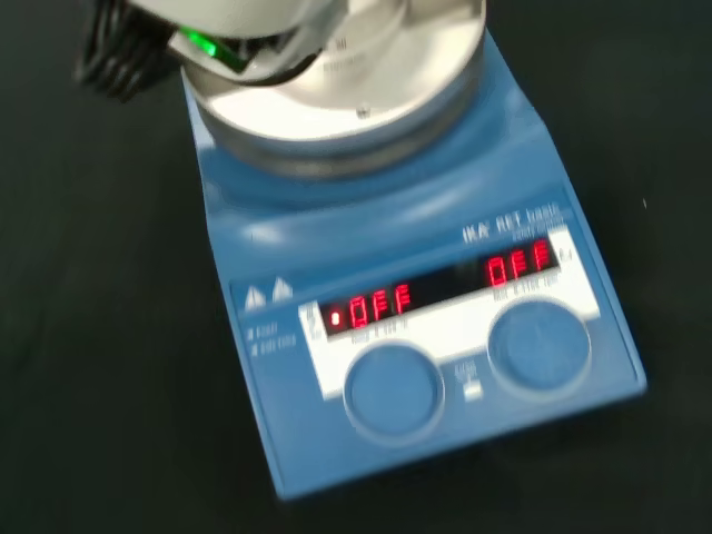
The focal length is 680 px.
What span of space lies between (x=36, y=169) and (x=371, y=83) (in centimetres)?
23.0

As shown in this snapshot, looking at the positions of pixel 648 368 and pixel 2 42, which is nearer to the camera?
pixel 648 368

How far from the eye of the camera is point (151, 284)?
360 millimetres

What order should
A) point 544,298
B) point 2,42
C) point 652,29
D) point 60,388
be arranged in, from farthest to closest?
point 2,42
point 652,29
point 60,388
point 544,298

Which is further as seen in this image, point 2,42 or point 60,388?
point 2,42

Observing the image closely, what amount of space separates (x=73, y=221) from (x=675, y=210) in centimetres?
32.2

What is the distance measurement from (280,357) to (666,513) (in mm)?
170

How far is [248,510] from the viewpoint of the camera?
0.299 m

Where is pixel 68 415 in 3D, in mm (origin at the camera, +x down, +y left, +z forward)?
(71, 140, 330)

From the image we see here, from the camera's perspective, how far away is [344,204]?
306mm

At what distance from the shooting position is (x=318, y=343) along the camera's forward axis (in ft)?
0.951

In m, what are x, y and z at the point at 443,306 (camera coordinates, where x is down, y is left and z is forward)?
(0.016, -0.036, 0.289)

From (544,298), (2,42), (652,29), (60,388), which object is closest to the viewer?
(544,298)

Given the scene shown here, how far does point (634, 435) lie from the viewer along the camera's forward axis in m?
0.295

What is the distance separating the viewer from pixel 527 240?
0.958 feet

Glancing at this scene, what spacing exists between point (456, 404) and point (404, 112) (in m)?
0.123

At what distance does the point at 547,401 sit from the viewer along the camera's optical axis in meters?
0.275

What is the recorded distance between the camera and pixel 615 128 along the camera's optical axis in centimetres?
37.1

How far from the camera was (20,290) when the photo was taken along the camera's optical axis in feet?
1.207

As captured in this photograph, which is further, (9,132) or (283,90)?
(9,132)

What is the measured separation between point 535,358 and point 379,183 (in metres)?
0.102

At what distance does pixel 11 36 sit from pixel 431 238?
0.350m

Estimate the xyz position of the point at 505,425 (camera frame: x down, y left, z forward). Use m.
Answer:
(0.064, -0.059, 0.275)
